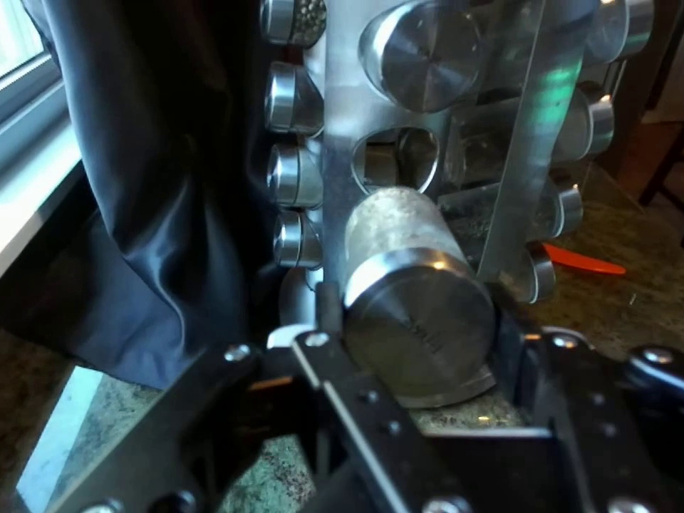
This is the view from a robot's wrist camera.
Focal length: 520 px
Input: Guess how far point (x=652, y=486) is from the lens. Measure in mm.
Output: It's 76 millimetres away.
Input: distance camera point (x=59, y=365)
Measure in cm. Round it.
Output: I'd estimate 38 centimetres.
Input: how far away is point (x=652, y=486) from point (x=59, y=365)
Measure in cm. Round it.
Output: Close to 40 centimetres.
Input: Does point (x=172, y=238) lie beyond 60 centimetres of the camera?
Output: Nope
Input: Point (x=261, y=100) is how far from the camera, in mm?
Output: Roughly 447 millimetres from the viewpoint.
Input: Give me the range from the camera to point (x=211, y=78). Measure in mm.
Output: The camera is 446 millimetres from point (x=211, y=78).
